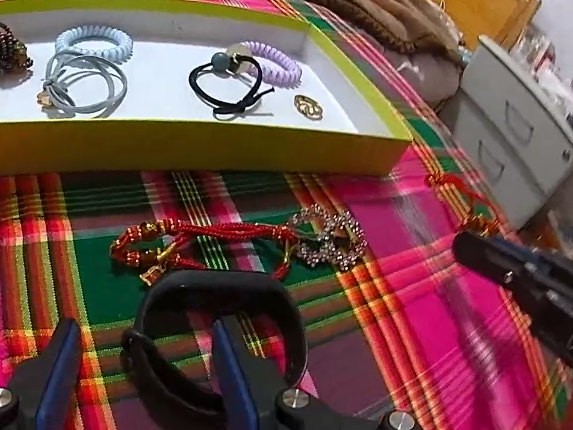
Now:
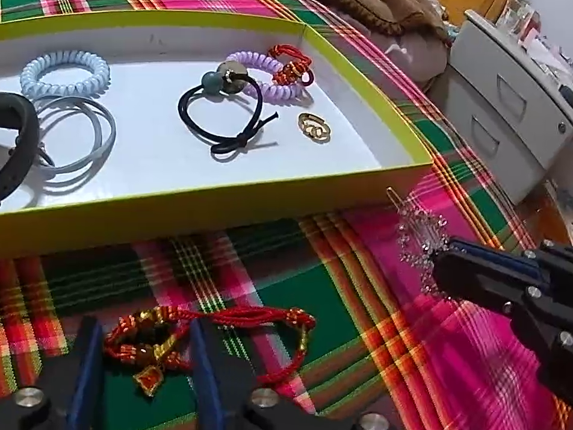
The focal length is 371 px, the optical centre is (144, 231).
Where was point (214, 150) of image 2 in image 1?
[216, 111]
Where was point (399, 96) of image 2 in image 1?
[395, 96]
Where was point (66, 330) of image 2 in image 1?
[75, 227]
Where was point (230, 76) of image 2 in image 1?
[237, 58]
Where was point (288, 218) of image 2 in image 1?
[276, 170]
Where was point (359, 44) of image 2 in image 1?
[365, 51]
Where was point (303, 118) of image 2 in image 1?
[298, 99]
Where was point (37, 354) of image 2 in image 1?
[46, 244]
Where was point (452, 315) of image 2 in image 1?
[429, 277]
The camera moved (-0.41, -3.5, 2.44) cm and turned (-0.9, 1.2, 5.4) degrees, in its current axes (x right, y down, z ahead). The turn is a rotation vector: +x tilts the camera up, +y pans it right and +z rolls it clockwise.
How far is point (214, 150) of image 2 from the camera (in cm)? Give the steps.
Same point in image 1: (216, 111)
Lens distortion: too large to triangulate
Depth ≈ 17.6 cm
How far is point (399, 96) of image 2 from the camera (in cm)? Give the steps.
Same point in image 1: (395, 96)
Lens distortion: too large to triangulate
Depth ≈ 25.0 cm
